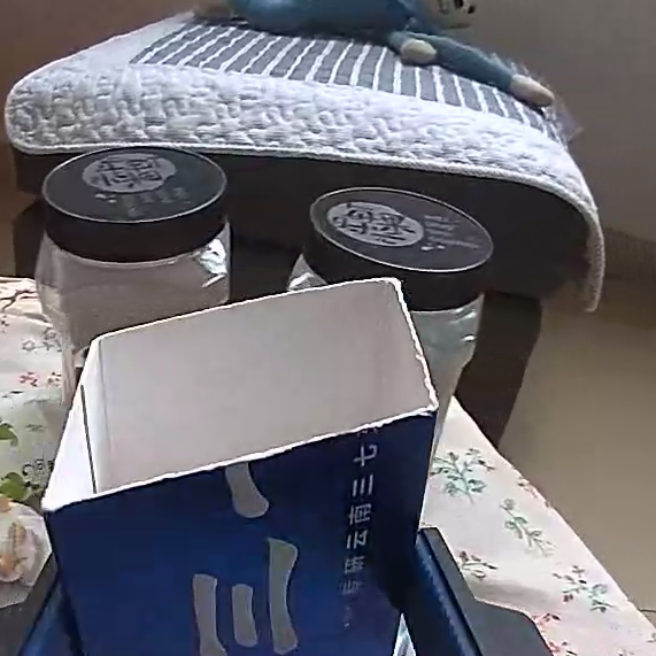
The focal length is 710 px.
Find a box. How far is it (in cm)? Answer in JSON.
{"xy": [236, 494], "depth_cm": 9.9}
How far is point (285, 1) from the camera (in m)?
0.804
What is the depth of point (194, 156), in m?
0.367
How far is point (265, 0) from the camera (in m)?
0.810
